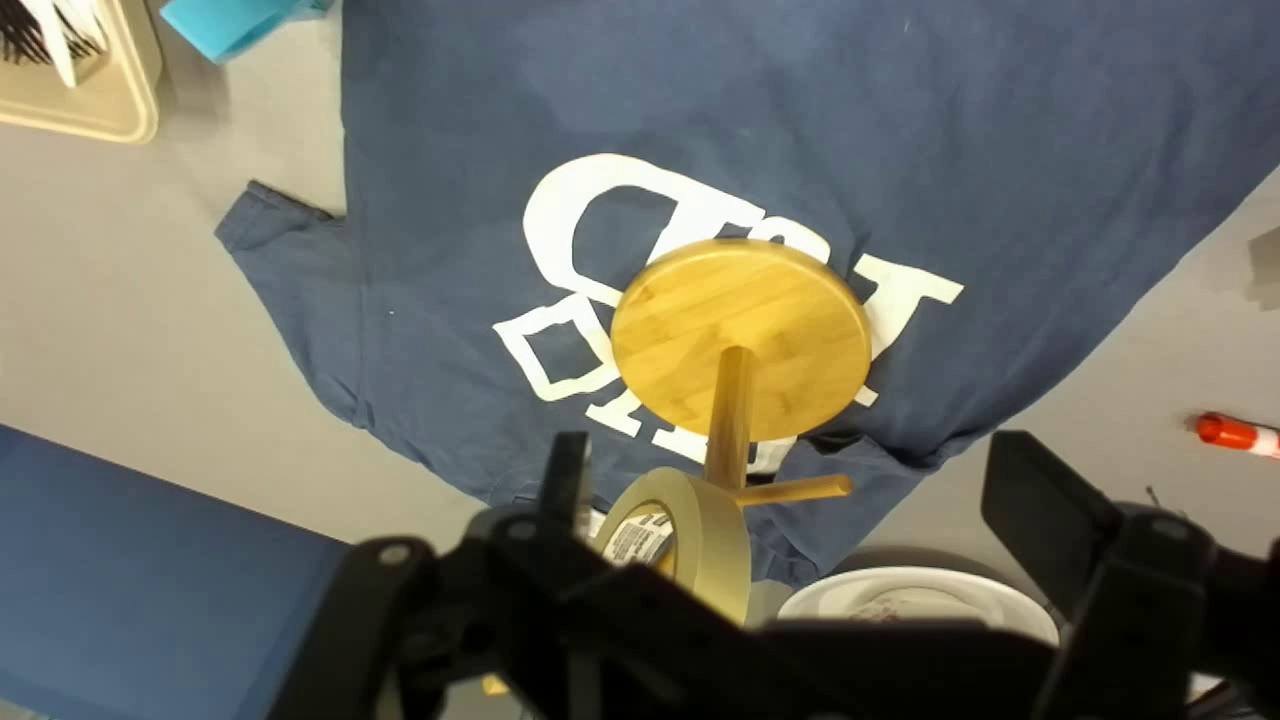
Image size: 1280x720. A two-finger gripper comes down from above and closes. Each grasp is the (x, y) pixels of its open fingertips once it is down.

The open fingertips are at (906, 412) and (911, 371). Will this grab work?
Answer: No

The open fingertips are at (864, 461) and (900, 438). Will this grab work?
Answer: Yes

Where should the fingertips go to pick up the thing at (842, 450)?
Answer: [[865, 474], [897, 428]]

